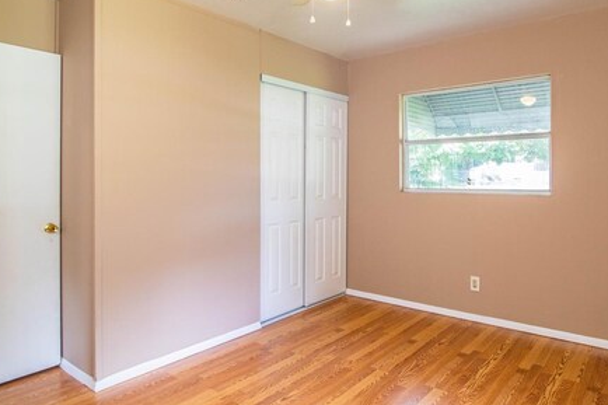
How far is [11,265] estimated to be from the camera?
2.71 m

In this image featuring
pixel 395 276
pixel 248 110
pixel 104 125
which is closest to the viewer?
pixel 104 125

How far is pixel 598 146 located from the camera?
2.83m

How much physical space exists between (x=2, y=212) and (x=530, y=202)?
11.8ft

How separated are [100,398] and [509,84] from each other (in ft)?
11.8

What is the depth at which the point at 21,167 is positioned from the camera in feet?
8.86

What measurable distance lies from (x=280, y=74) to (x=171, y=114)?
44.0 inches

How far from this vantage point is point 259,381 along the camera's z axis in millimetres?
2670

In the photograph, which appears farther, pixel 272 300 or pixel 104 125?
pixel 272 300

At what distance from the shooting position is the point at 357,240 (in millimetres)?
4342

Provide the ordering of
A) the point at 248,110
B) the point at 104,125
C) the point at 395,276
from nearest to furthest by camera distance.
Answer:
the point at 104,125
the point at 248,110
the point at 395,276

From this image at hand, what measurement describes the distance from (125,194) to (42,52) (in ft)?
3.45

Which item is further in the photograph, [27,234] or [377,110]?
[377,110]

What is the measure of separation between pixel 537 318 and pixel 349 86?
2.75 metres

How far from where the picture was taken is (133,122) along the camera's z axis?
270 centimetres

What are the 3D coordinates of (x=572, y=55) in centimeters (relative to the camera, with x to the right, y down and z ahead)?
(200, -110, 291)

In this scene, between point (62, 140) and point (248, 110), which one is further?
point (248, 110)

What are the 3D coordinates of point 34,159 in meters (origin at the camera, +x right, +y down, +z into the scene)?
(-1.66, -0.28, 2.75)

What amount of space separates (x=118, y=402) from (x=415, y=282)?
8.33 feet

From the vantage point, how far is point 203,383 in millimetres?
2682

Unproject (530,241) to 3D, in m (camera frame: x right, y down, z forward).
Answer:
(1.79, 0.31, 3.20)

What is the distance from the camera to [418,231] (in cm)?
387

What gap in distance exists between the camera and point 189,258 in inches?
120
